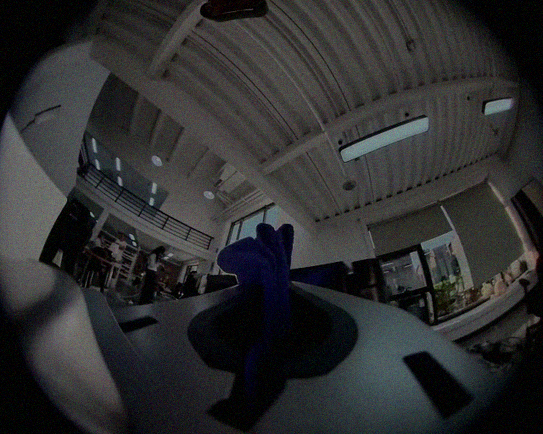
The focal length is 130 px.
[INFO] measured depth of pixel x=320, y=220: 10 ft
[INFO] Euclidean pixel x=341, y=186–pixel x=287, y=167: 3 ft
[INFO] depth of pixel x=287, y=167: 6 ft
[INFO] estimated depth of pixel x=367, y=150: 4 ft
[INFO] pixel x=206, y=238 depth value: 22 ft
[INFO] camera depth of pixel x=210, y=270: 19 ft
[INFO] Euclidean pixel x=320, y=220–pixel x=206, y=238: 21 ft
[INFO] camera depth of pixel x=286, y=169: 7 ft
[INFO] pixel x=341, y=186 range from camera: 7 ft
